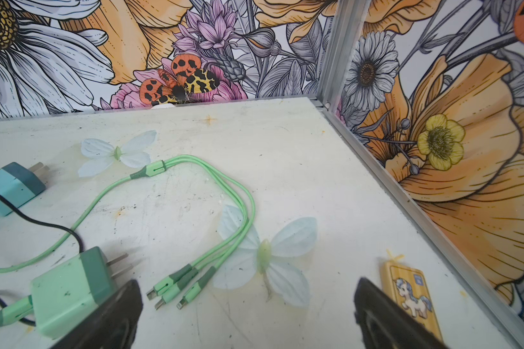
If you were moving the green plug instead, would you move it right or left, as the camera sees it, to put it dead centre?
right
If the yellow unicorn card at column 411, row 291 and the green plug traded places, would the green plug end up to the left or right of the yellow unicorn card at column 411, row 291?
right
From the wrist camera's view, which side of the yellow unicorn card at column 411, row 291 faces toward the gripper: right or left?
left
